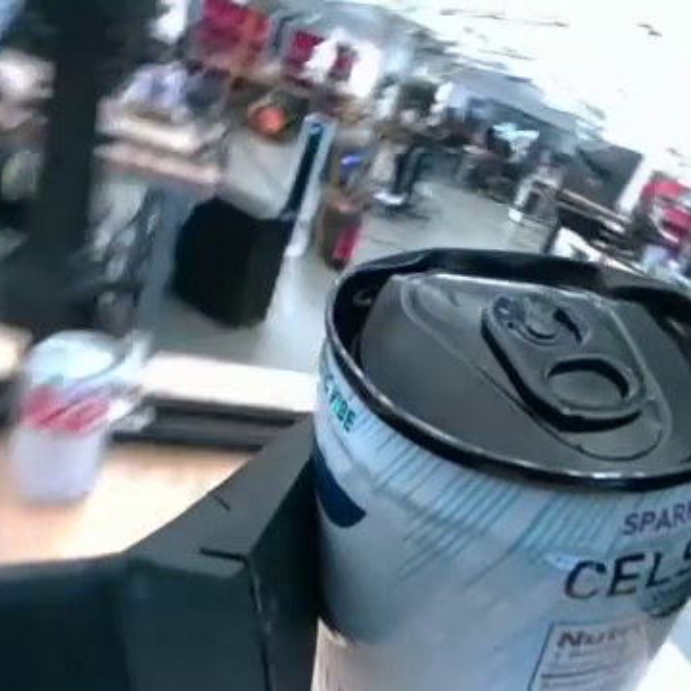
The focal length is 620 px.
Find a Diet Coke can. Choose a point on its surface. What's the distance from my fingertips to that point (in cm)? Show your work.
Where the fingertips would meet: pixel (490, 449), depth ≈ 10.9 cm
Diet Coke can: pixel (79, 377), depth ≈ 45.5 cm
Ahead = object depth − fingertip depth = 45.5 − 10.9 = 34.6 cm
Right of the fingertips ≈ -26.8 cm
Down from the fingertips ≈ 0.6 cm
Distance = √(ahead² + right² + down²) = √(34.6² + (-26.8)² + 0.6²) = 43.8 cm
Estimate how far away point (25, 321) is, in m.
0.500
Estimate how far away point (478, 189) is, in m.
4.834
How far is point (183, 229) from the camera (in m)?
2.886
